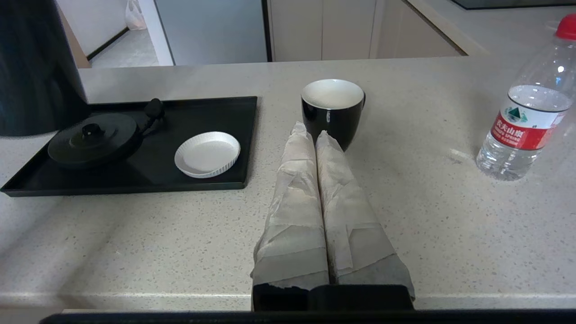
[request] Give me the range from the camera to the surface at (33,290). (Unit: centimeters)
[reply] Somewhere near 29.9 centimeters.
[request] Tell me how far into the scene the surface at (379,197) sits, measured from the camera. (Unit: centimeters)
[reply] About 38.7 centimeters from the camera.
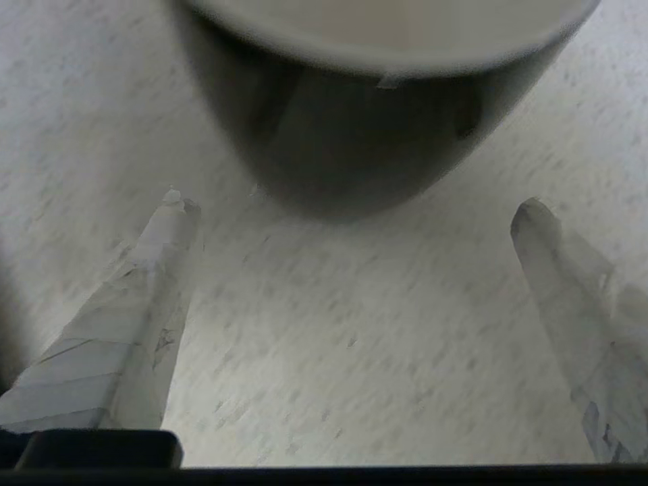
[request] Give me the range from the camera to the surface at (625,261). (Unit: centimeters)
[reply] Somewhere near 15.8 centimeters.
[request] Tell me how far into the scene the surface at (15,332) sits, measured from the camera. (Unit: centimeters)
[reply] About 13.8 centimeters from the camera.
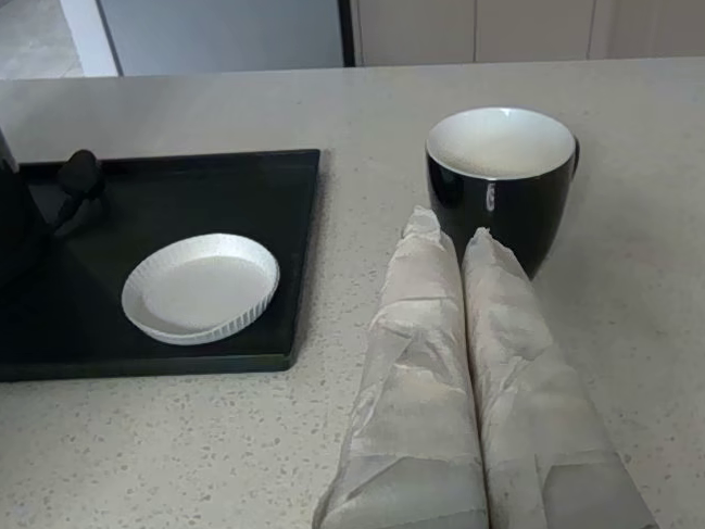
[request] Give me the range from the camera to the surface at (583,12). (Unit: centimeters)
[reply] Somewhere near 167.3 centimeters.
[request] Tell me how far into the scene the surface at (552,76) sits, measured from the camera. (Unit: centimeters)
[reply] About 65.5 centimeters from the camera.
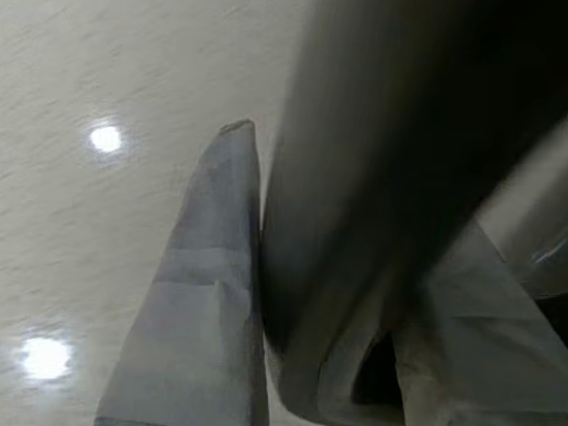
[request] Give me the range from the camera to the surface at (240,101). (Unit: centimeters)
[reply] Somewhere near 33.2 centimeters.
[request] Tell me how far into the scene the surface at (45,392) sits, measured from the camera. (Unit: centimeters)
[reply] About 25.8 centimeters from the camera.
